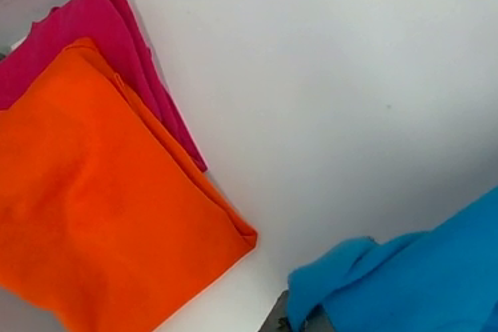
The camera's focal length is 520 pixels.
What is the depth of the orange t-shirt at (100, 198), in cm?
38.5
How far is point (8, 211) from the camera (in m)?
0.378
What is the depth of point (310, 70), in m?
0.413
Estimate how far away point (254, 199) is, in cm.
42.6
